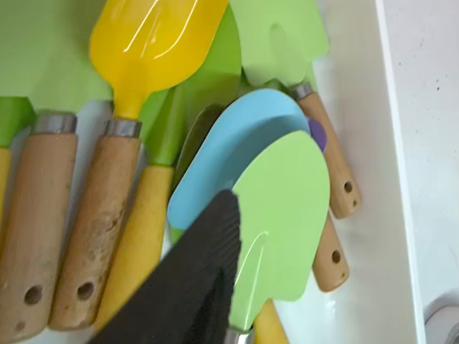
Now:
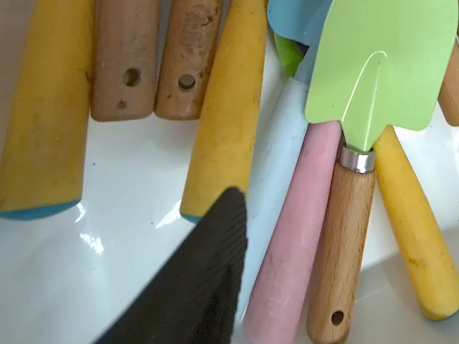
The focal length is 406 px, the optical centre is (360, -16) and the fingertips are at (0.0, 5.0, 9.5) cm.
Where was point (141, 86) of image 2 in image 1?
[41, 303]
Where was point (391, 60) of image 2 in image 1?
[273, 239]
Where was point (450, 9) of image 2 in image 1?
[323, 191]
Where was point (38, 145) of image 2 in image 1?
out of view
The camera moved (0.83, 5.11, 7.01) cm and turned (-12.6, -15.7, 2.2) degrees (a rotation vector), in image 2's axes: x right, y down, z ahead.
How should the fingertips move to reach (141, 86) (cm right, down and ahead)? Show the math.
In image 1: (41, 303)
Lens distortion: small
Corrected for the turn = (41, 303) rotated by (12.6, 15.7, -2.2) degrees = (225, 154)
Disparity in x = 225 - 141 = 84 px
Pixels from centre = 225 - 360 = -135 px
Depth = (focal length · move right - pixels from centre · move ahead) / disparity = (406 · 0.83 - (-135) · 7.01) / 84 = (336.98 - (-946.35)) / 84 = 1283.33 / 84 = 15.3 cm
Right of the camera ≈ -8.4 cm
Down from the camera ≈ 3.6 cm
Offset = (right, down, depth) - fingertips = (-8.4, 3.6, 15.3) - (0.0, 5.0, 9.5) = (-8.4, -1.4, 5.8) cm
Would closing now pinch that exact spot? no
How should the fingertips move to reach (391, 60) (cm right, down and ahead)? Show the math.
In image 1: (273, 239)
Lens distortion: small, but non-square pixels can throw off triangulation
Depth ≈ 19.8 cm
Right of the camera ≈ 1.5 cm
Down from the camera ≈ 3.5 cm
Offset = (right, down, depth) - fingertips = (1.5, 3.5, 19.8) - (0.0, 5.0, 9.5) = (1.5, -1.5, 10.3) cm
Would closing now pinch that exact spot? no
